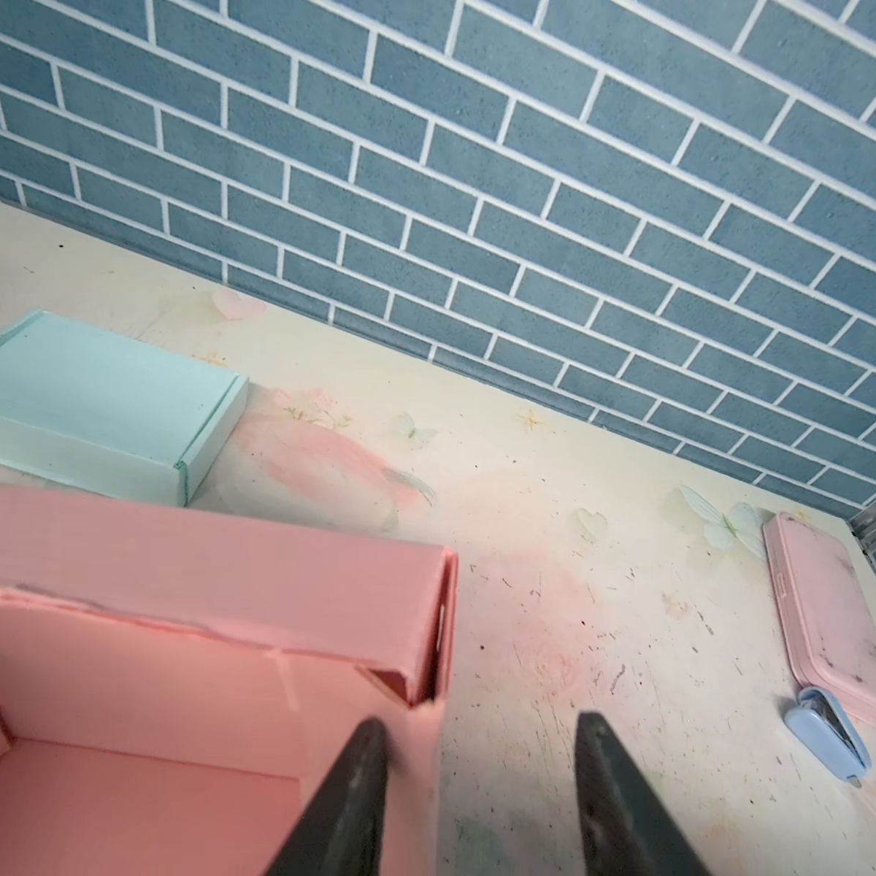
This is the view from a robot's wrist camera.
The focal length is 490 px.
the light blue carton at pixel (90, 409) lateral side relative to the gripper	Left
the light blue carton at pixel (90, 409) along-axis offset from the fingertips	25 centimeters
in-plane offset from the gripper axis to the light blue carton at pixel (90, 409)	26 centimeters to the left, then 3 centimeters down
